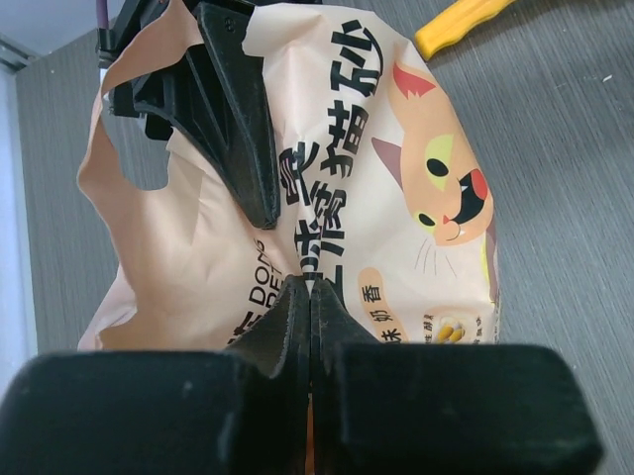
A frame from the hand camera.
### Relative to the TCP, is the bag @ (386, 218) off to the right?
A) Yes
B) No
A)

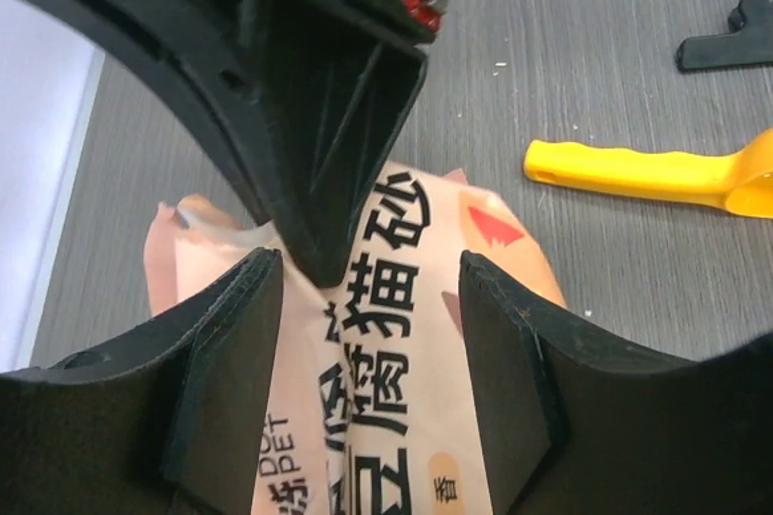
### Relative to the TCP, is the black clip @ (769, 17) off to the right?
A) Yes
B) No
A)

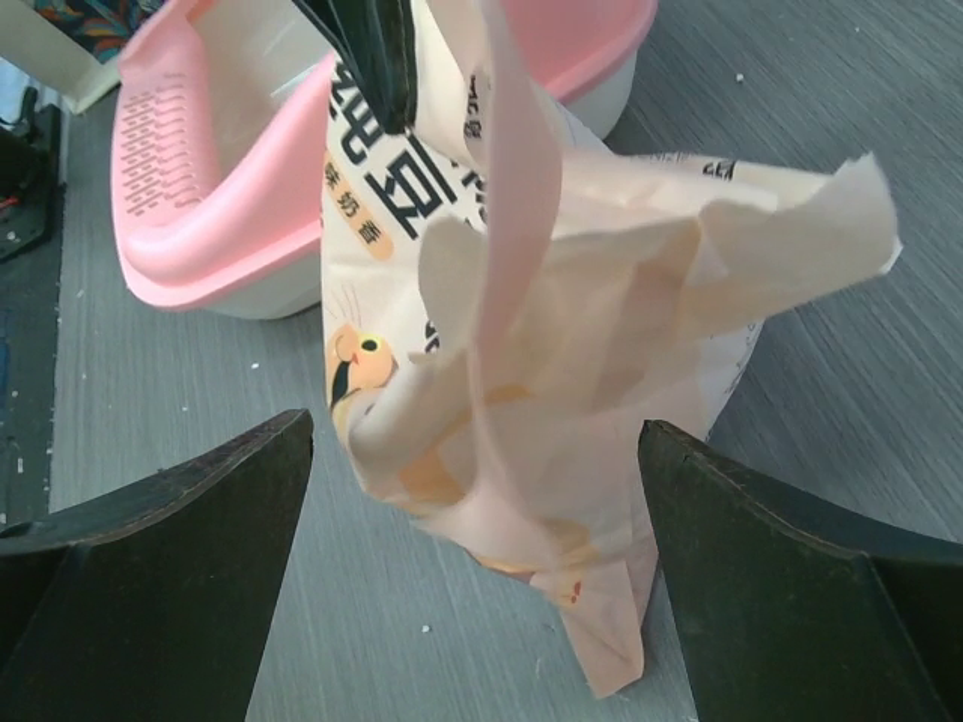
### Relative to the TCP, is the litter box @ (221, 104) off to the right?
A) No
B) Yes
A)

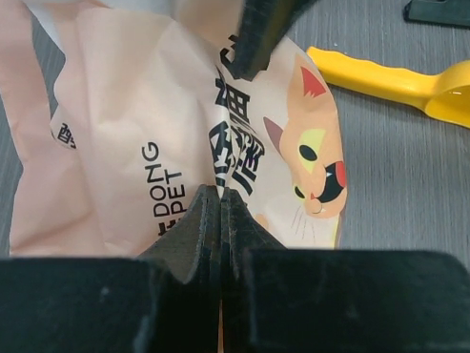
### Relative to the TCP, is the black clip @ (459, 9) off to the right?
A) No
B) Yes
B)

